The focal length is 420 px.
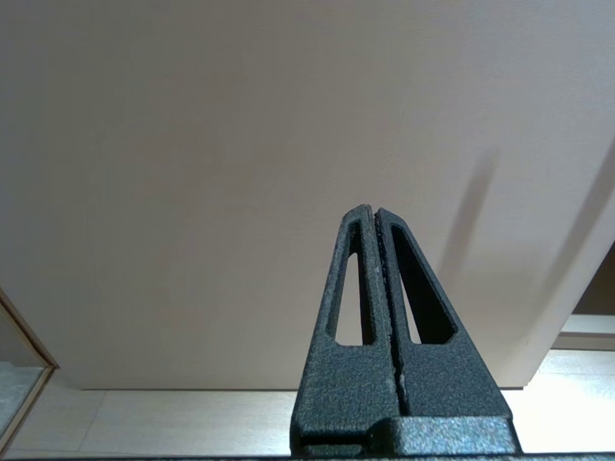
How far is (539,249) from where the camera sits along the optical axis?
1.965 feet

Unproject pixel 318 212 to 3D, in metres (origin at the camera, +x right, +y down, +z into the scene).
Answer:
(0.016, -0.024, 0.566)

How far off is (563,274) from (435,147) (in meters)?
0.331

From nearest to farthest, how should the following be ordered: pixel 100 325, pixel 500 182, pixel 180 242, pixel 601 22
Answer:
pixel 601 22 → pixel 500 182 → pixel 180 242 → pixel 100 325

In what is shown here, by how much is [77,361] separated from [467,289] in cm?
72.2

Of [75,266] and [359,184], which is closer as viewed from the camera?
[359,184]

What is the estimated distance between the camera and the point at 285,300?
681 mm

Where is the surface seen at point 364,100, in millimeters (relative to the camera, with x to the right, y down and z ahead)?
(65, -145, 465)

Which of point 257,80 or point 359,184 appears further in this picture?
point 359,184

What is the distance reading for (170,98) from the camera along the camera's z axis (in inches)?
18.66

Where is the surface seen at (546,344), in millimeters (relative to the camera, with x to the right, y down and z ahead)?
(452, 216, 752)

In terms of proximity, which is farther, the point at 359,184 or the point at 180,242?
the point at 180,242

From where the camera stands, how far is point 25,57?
1.488ft

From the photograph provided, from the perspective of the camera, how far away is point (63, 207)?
577 mm

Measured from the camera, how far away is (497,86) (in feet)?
1.472

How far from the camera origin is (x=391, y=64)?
0.440m

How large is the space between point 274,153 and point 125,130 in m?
0.172

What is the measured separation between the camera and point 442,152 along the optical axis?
503 millimetres

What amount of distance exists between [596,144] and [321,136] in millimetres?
338

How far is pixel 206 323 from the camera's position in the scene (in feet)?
2.370

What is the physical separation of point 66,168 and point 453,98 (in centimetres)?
47.2

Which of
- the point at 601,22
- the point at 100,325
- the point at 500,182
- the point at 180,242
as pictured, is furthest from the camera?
the point at 100,325

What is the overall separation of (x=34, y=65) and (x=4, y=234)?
0.272 metres
